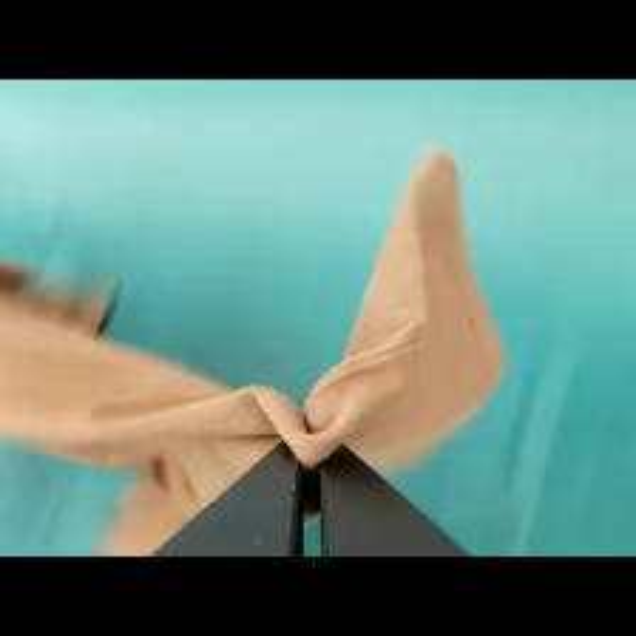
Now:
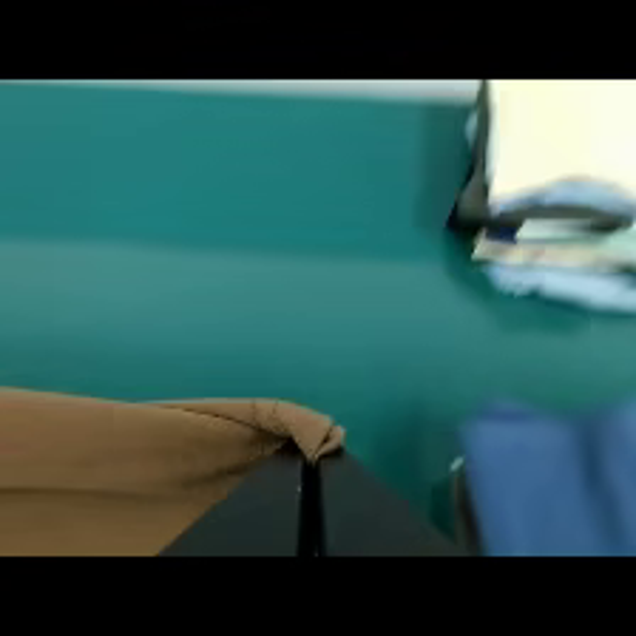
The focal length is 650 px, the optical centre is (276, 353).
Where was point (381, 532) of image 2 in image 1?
on the gripper
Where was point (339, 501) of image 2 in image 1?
on the gripper
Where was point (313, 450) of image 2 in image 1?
on the gripper
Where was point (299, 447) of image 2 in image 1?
on the gripper
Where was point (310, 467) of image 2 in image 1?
on the gripper
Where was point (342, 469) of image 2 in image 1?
on the gripper
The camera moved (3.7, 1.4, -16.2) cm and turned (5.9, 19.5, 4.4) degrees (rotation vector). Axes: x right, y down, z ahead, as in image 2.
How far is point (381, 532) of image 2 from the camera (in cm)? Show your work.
Match in image 1: it moves with the camera, so can't triangulate
Depth ≈ 11.0 cm
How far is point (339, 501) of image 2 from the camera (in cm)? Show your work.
Match in image 1: it moves with the camera, so can't triangulate
Depth ≈ 12.3 cm
